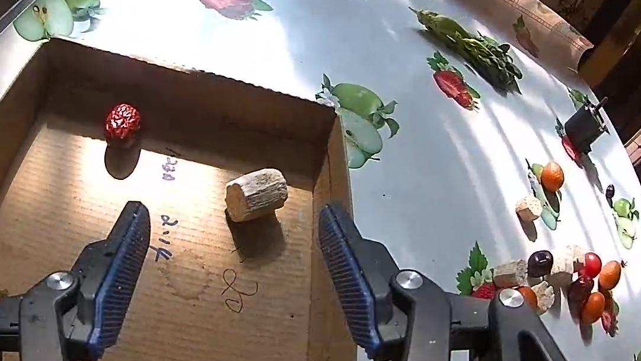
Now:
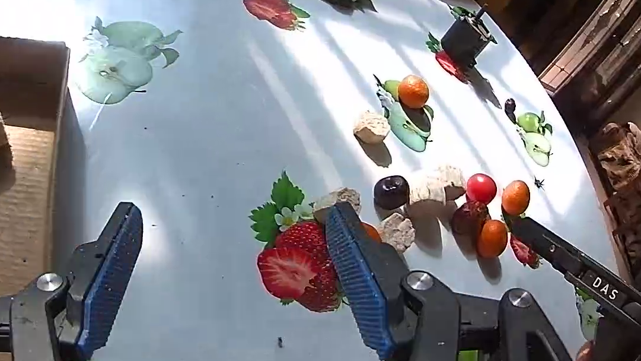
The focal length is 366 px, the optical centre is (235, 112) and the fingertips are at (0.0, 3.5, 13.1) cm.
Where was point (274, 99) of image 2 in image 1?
[468, 178]
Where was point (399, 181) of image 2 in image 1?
[548, 256]
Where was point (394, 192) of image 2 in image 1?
[543, 264]
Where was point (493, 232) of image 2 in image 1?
[595, 302]
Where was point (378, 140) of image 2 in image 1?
[532, 219]
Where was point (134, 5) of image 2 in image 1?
[349, 65]
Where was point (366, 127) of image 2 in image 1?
[528, 208]
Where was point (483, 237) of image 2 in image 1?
[587, 306]
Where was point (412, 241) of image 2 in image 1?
[551, 304]
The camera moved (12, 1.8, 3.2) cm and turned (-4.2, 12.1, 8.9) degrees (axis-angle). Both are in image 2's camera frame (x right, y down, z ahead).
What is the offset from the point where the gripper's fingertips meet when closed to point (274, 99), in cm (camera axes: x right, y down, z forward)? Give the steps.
In image 1: (468, 178)
Lens distortion: too large to triangulate
Depth ≈ 28.4 cm
Right of the camera = (x - centre x) · depth / focal length = (274 - 235) · 28.4 / 366 = 3.0 cm
Down from the camera = (y - centre y) · depth / focal length = (99 - 112) · 28.4 / 366 = -1.0 cm
Offset = (right, down, depth) - fingertips = (3.0, -1.0, 28.4) - (0.0, 3.5, 13.1) = (3.0, -4.5, 15.3) cm
Is that point where the fingertips would close? no
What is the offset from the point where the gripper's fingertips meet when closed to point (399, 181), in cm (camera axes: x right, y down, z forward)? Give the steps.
In image 1: (548, 256)
Lens distortion: too large to triangulate
Depth ≈ 24.0 cm
Right of the camera ≈ 11.8 cm
Down from the camera ≈ 5.0 cm
Offset = (right, down, depth) - fingertips = (11.8, 5.0, 24.0) - (0.0, 3.5, 13.1) = (11.8, 1.5, 10.9) cm
Is that point where the fingertips would close? no
